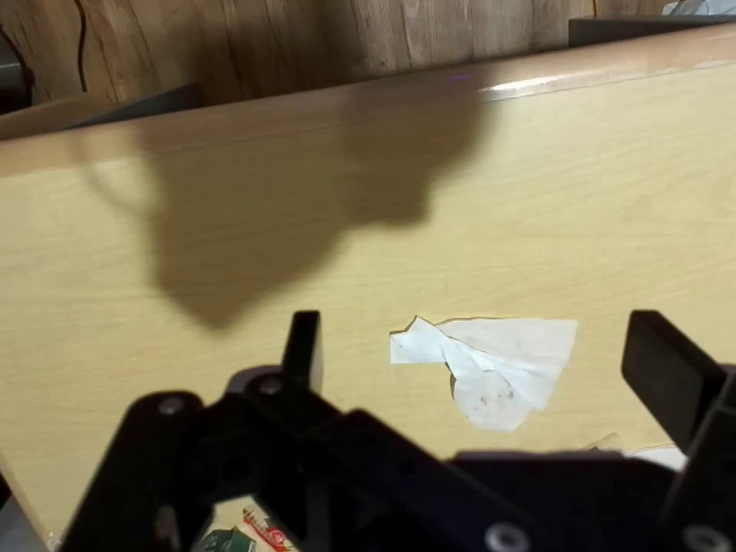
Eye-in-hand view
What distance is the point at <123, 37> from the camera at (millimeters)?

1125

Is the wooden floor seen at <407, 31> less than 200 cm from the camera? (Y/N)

Y.

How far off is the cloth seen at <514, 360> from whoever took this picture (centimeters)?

52.2

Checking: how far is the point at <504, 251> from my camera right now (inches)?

18.8

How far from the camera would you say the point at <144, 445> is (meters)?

0.096

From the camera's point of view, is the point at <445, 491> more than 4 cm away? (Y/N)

Y.

